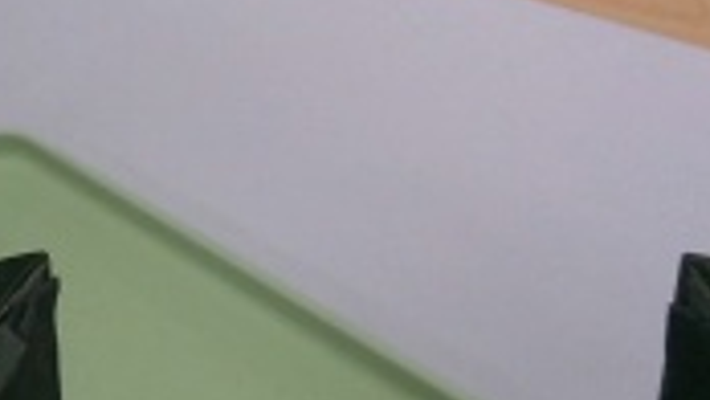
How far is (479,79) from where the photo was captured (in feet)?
1.442

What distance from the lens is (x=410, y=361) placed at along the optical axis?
31.6cm

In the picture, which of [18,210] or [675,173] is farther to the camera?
[18,210]

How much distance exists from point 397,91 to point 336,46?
0.052m

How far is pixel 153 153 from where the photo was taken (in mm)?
435

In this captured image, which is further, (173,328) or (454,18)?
(454,18)

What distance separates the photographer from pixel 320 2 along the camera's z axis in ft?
1.662

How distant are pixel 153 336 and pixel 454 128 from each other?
168 millimetres

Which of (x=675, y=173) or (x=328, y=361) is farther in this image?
(x=675, y=173)

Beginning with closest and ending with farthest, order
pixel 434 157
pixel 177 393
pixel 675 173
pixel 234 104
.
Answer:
pixel 177 393 → pixel 675 173 → pixel 434 157 → pixel 234 104

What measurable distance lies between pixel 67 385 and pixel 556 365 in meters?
0.188

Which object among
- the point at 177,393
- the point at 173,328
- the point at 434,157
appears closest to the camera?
the point at 177,393

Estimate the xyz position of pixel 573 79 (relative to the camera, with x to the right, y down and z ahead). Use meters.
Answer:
(0.101, -0.056, 0.429)

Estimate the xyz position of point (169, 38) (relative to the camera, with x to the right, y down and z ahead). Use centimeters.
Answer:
(-10.6, -9.1, 50.3)

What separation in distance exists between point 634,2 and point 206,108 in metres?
0.237

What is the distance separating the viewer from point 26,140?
437mm

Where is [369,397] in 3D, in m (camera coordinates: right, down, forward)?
(0.005, 0.072, 0.317)

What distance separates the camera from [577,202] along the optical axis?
0.375 metres

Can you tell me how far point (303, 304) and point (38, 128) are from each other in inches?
8.18

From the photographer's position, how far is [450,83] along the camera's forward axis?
0.439 metres

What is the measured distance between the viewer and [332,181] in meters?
0.404

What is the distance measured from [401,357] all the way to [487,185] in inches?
4.02

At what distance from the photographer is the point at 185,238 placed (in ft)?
1.231
